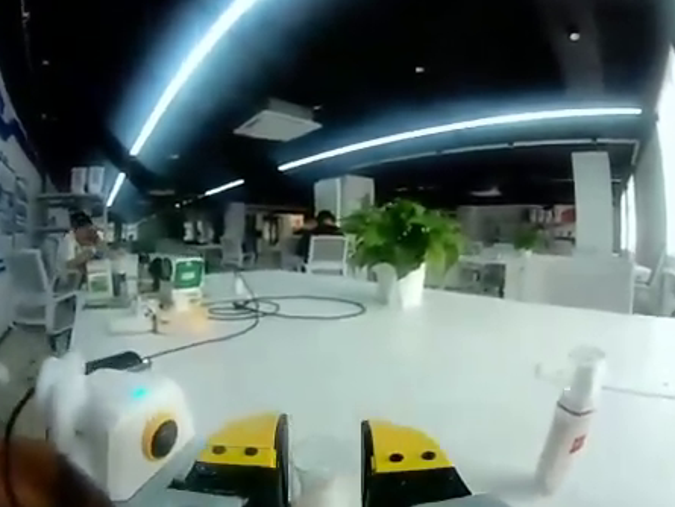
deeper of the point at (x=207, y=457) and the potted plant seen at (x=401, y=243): The potted plant seen at (x=401, y=243).
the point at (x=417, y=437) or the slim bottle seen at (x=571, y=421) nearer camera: The point at (x=417, y=437).
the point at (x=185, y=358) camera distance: 47 cm.
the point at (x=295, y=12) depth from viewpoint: 199 cm.
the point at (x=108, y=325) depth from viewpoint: 61 cm.
